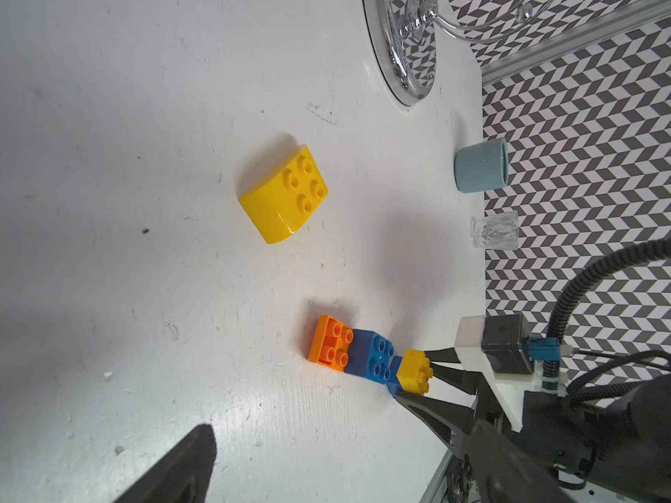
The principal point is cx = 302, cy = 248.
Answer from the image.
In the camera frame (x right, y down, z forward), what are the coordinates of the blue connector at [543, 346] if the origin is placed at the point where the gripper's fingertips meet? Use inches.
(6.0, 0.1, 4.1)
